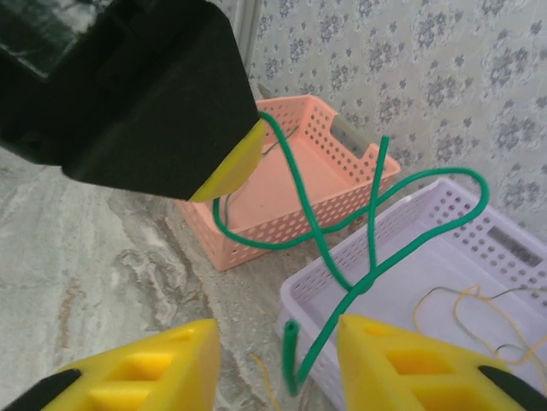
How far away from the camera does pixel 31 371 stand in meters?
0.28

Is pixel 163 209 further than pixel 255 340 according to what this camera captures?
Yes

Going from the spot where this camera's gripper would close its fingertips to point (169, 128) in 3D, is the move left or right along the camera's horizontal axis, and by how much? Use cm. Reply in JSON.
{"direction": "left", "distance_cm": 3.0}

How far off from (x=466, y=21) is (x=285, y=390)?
50.1cm

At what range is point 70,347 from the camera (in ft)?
0.96

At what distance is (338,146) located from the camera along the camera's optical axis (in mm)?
542

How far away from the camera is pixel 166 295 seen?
34.8 centimetres

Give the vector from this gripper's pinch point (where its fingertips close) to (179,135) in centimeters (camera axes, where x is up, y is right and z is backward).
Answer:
(5.5, -2.8, -0.1)

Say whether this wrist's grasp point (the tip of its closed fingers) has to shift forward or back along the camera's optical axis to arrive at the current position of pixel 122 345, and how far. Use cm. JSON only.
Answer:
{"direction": "forward", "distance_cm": 21.1}

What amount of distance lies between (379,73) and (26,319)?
0.57 metres

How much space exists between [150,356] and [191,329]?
0.042 feet

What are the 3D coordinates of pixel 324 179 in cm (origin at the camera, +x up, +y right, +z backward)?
(4.3, 8.0, -54.0)

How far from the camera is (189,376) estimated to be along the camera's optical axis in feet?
0.22

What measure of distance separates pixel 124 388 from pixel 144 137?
59 millimetres

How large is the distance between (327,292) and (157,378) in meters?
0.33

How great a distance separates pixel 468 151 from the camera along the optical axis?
0.49 meters

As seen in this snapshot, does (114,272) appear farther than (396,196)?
No

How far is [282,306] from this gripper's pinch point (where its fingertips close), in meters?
0.21

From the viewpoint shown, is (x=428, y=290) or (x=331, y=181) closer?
(x=428, y=290)

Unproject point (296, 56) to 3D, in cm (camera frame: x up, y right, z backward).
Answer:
(30.1, 4.3, -66.8)

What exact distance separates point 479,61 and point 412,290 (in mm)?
319

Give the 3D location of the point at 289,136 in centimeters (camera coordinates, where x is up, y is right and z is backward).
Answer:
(12.3, 2.6, -59.2)

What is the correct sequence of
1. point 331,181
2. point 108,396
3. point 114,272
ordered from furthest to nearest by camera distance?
point 331,181 → point 114,272 → point 108,396

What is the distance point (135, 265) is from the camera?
0.36 m

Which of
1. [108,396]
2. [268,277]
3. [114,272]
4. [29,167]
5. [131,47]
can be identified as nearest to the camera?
[108,396]

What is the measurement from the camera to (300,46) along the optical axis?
65.1 cm

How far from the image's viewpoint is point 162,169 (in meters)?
0.10
